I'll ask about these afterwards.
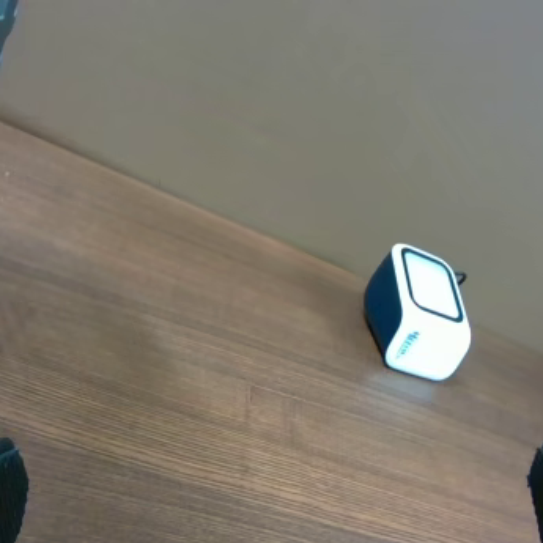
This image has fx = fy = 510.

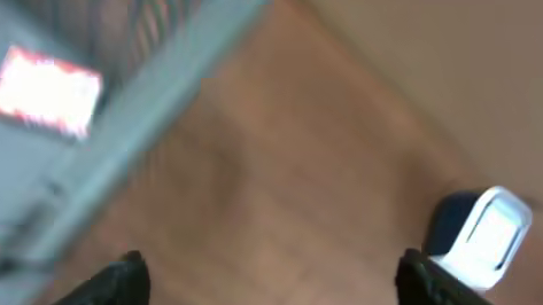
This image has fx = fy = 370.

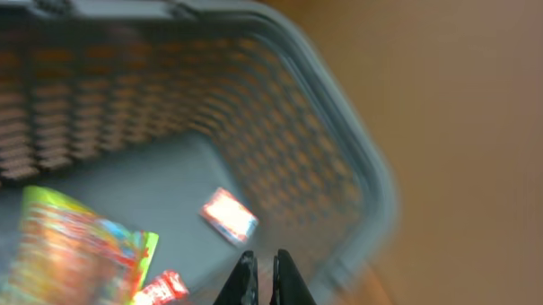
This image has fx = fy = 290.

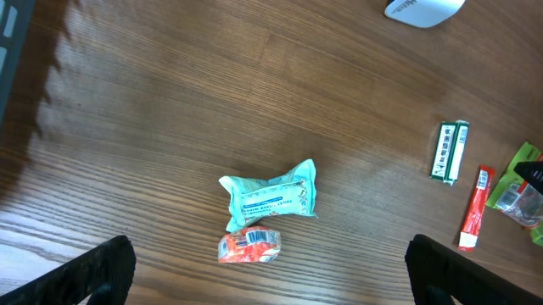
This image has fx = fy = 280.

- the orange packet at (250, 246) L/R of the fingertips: Left
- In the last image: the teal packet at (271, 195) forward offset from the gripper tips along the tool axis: 20 cm
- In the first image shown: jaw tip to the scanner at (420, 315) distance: 42 cm
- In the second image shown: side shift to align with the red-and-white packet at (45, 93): 20 cm to the left
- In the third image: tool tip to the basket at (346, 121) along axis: 25 cm
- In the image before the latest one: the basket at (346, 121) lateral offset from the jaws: 9 cm to the right
